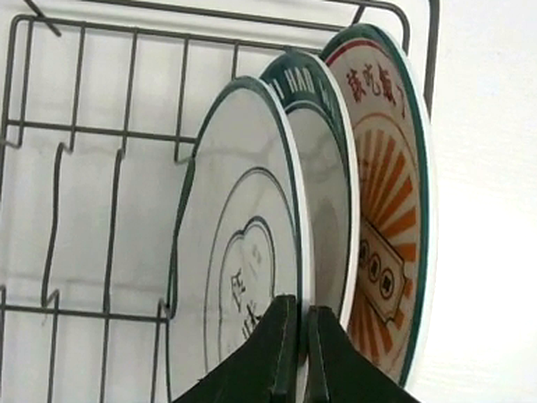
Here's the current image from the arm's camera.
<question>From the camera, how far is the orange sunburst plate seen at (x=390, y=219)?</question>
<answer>Around 18.1 cm.</answer>
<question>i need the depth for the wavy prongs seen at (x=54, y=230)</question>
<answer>Around 35.0 cm.</answer>
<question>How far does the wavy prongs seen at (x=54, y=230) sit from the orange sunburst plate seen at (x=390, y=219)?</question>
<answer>Around 24.3 cm.</answer>
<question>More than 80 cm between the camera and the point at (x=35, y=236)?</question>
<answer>No.</answer>
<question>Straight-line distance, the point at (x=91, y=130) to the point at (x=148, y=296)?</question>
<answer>Around 10.9 cm.</answer>
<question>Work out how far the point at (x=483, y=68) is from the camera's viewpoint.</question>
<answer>Around 35.6 cm.</answer>
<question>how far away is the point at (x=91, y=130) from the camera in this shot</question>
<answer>Around 35.0 cm.</answer>
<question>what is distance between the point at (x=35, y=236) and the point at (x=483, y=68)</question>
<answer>Around 30.6 cm.</answer>
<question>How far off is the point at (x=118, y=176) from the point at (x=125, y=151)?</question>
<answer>Around 1.7 cm.</answer>
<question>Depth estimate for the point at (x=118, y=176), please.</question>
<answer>Around 35.0 cm.</answer>
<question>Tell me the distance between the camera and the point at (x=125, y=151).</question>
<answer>Around 35.3 cm.</answer>
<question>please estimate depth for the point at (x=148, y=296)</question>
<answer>Around 34.9 cm.</answer>
